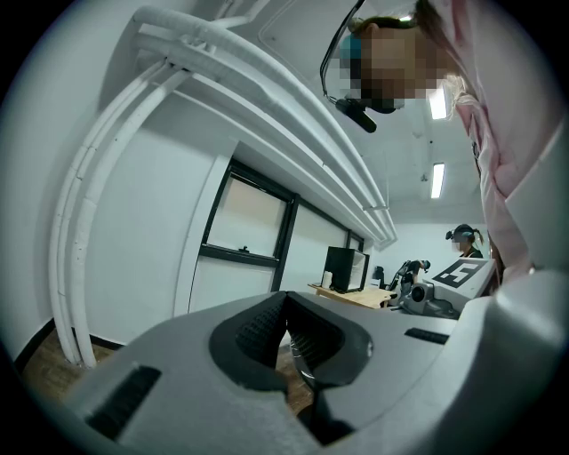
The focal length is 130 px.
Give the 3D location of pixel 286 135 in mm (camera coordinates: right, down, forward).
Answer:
(22, -828, 1087)

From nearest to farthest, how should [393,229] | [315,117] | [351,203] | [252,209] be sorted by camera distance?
[315,117]
[252,209]
[351,203]
[393,229]

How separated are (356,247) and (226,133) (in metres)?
3.472

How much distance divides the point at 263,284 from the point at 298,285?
0.569m

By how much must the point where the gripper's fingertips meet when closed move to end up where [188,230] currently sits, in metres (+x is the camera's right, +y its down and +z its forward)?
(-0.607, -0.026, 0.633)

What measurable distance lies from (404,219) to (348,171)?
3734mm

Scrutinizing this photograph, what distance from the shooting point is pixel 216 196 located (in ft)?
3.626

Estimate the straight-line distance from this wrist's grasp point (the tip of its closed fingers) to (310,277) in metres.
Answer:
2.022

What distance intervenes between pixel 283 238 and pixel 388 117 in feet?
8.092

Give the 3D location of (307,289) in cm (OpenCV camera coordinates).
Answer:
(34.4, 95.2, 190.2)

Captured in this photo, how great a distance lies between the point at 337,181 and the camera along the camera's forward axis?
1613mm

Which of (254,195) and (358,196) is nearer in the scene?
(254,195)

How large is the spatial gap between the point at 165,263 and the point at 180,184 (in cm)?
50.1

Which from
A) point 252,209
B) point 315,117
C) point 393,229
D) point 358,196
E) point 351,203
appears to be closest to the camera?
point 315,117

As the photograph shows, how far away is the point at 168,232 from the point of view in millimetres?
664

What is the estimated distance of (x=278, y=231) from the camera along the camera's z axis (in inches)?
63.27

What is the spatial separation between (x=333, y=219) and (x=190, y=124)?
7.570 ft

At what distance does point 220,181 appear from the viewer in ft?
2.836

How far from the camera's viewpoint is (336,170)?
132.9 centimetres

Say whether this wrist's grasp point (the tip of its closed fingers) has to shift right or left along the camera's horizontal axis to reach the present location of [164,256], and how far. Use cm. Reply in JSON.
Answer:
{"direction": "left", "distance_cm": 73.1}

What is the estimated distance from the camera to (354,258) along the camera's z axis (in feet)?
4.413

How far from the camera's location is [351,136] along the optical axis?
2018mm

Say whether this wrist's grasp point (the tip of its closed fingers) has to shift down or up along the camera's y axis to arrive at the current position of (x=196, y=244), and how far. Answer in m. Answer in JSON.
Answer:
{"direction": "down", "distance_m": 0.066}

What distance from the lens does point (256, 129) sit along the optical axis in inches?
40.78

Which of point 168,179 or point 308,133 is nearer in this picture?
point 168,179

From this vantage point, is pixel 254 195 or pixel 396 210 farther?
pixel 396 210

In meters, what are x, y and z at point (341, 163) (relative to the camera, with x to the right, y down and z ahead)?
(0.596, -0.657, 1.257)
